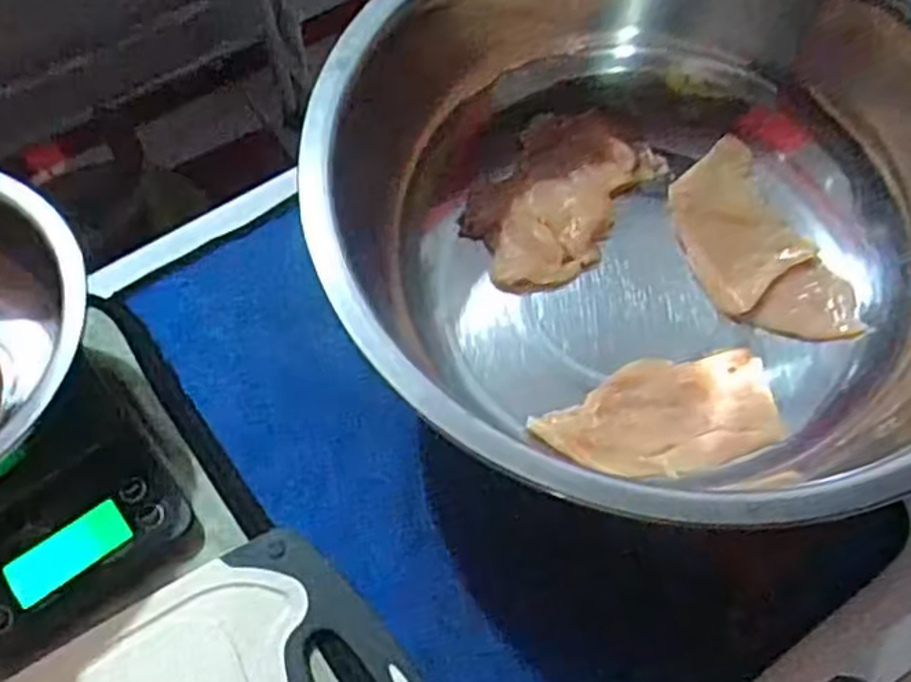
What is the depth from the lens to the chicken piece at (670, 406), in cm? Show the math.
Edges: (530, 433), (768, 380)
True size parallel to the image plane ≈ 13.7 cm
Apparent size = √((768 − 530)² + (433 − 380)²) = 244 px
Focal length ≈ 850 px
Distance from the camera = focal length × true size ÷ apparent size = 850 × 13.7 ÷ 244 = 47.7 cm
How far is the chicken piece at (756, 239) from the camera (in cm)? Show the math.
Edges: (715, 144), (857, 337)
True size parallel to the image plane ≈ 14.7 cm
Apparent size = √((857 − 715)² + (337 − 144)²) = 240 px
Distance from the camera = focal length × true size ÷ apparent size = 850 × 14.7 ÷ 240 = 52.1 cm
